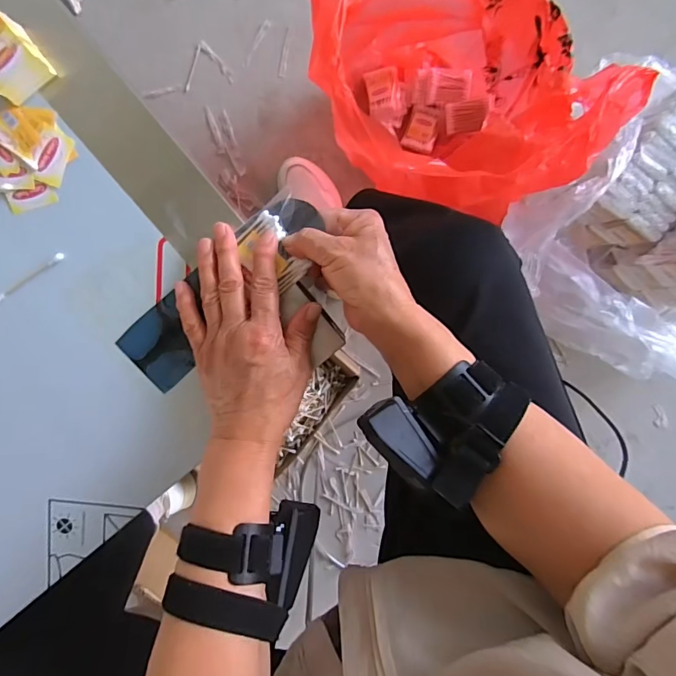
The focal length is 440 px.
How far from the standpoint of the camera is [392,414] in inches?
11.72

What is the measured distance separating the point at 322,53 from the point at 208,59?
367 millimetres

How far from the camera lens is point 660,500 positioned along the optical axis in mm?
876

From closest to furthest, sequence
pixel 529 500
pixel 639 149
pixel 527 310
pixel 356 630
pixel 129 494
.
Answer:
pixel 529 500 → pixel 356 630 → pixel 527 310 → pixel 129 494 → pixel 639 149

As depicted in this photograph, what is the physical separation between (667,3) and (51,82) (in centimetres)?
98.4

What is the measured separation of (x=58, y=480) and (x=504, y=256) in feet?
1.402

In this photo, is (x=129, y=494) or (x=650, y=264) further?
(x=650, y=264)

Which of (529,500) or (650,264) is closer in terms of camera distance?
(529,500)

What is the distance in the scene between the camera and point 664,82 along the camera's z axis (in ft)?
2.089

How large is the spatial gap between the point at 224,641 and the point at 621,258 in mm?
752

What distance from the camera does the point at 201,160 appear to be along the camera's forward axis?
0.763 m

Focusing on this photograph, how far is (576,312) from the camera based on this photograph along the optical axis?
0.603 metres

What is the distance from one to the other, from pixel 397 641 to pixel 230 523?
134 mm

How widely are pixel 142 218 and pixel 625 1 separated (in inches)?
36.45

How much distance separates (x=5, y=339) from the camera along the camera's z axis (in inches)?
14.36

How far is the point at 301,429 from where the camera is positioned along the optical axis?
784mm

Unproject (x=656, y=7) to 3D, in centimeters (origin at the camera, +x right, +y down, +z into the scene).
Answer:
(55.8, -58.1, 75.9)

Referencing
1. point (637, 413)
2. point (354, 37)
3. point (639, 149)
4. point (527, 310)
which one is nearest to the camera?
point (527, 310)

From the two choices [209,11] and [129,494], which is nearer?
[129,494]

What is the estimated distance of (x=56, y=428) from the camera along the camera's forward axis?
38.5 centimetres

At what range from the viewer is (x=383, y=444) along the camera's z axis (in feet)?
0.971

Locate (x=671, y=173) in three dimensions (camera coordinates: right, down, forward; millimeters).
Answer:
(472, -235, 627)

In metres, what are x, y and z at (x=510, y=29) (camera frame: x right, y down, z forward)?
(0.233, -0.419, 0.582)
